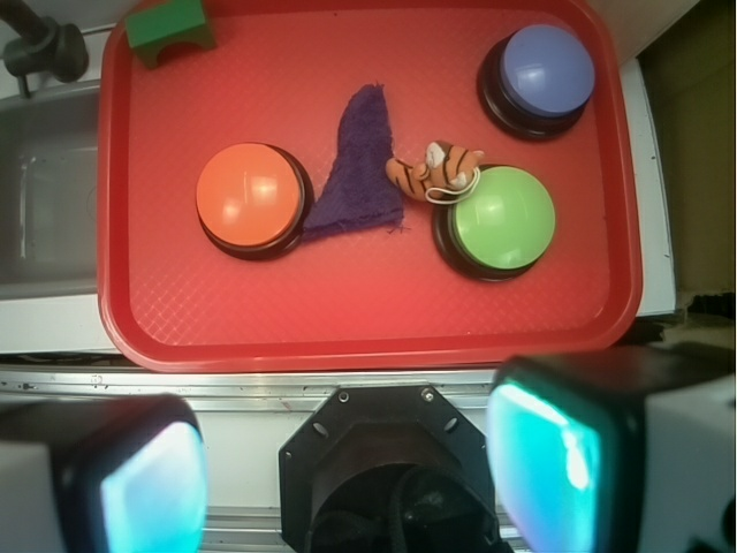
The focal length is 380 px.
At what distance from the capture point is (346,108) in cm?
28.0

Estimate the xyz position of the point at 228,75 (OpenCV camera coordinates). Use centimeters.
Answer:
(-9.6, -16.3, 29.3)

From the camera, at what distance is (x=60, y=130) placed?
29.6 cm

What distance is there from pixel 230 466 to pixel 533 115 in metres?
0.343

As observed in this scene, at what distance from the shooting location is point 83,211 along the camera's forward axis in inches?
11.51

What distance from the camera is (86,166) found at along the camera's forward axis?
0.295 metres

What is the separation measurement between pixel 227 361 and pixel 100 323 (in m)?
0.108

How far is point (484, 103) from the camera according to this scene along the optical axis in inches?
11.33

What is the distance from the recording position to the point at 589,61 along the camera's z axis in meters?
0.262

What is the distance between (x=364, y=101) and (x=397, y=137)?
3.7cm

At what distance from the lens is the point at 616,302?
0.930ft

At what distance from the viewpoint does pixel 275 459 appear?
280 mm

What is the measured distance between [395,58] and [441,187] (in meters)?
0.128

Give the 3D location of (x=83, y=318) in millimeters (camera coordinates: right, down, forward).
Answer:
(-209, 29, 287)

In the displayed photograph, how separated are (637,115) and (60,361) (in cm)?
51.9

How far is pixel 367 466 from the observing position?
20.4 centimetres

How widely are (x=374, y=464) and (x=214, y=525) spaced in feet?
0.533

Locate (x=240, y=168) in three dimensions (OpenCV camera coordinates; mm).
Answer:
(-73, -76, 252)
